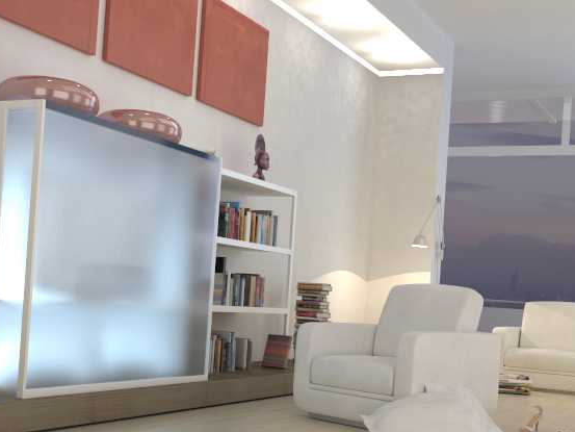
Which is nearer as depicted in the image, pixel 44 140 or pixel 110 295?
pixel 44 140

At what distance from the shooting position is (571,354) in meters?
8.47

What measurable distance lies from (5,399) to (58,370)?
1.09 feet

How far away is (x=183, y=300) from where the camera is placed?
5426mm

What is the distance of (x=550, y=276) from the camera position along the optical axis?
17069 mm

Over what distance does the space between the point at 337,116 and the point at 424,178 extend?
51.4 inches

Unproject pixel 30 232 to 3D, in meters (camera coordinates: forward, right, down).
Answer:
(4.27, -1.19, 0.08)

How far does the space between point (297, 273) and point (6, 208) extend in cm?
434

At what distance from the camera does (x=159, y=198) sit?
5.19 metres

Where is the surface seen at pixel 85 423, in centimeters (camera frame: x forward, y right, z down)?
(456, -102, 104)

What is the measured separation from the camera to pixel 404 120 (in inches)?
394

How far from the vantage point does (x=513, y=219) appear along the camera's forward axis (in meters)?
17.0

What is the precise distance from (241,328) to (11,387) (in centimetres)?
337

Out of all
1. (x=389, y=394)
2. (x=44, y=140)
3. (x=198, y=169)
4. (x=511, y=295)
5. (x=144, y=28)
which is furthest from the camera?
(x=511, y=295)

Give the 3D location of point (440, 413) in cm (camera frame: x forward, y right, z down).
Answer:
(476, 80, 103)

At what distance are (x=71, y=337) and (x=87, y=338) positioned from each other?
0.13m

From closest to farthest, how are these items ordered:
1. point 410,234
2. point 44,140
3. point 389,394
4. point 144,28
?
point 44,140 → point 389,394 → point 144,28 → point 410,234

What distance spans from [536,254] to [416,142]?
7945 millimetres

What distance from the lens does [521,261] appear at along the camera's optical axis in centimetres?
1695

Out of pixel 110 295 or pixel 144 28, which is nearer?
pixel 110 295

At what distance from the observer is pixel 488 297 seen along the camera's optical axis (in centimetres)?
1673

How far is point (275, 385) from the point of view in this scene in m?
6.46

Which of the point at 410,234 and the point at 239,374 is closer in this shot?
the point at 239,374
